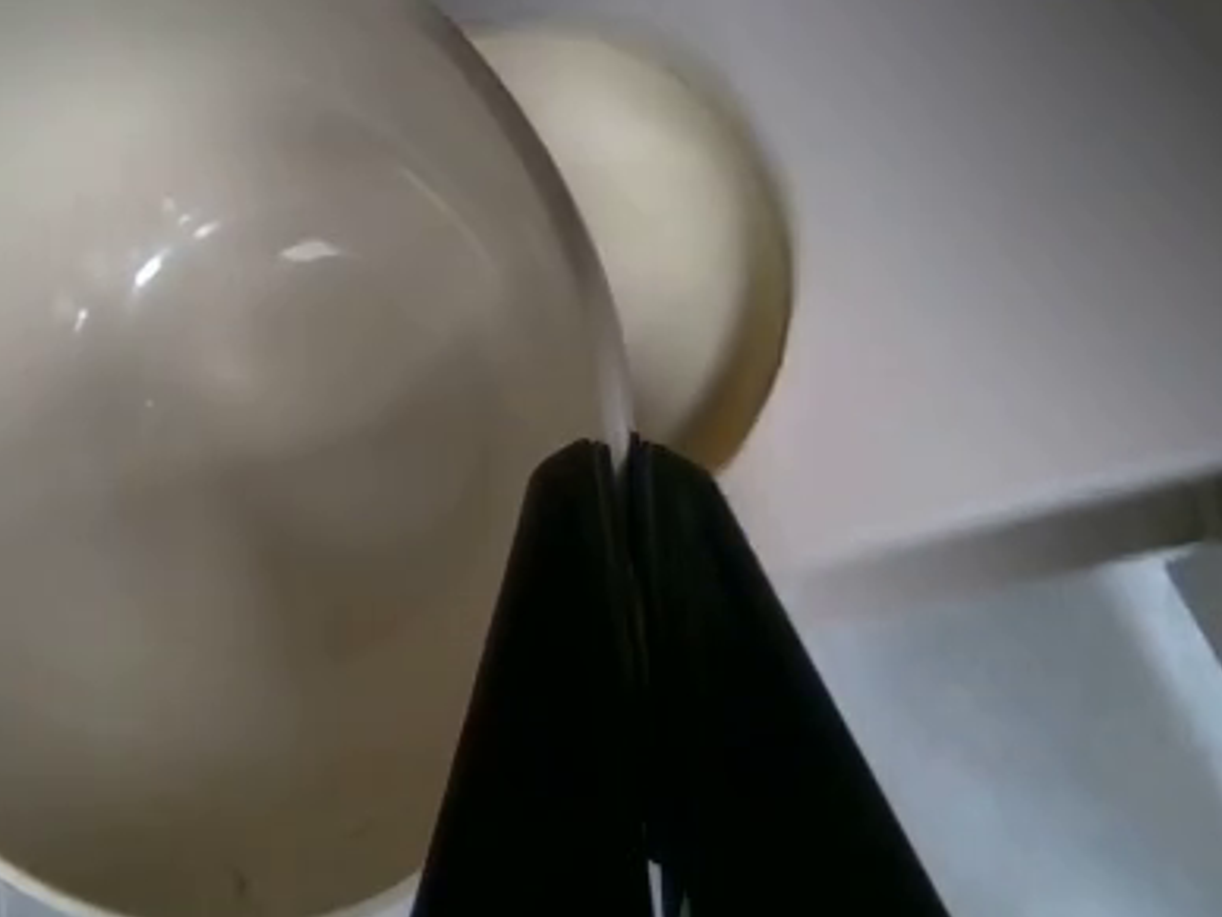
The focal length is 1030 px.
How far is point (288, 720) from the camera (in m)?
0.18
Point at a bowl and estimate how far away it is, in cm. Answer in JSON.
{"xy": [140, 480], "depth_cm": 18.8}
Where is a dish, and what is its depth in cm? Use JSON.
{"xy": [662, 209], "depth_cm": 24.8}
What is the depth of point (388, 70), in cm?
15.2
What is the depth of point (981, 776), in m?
0.63
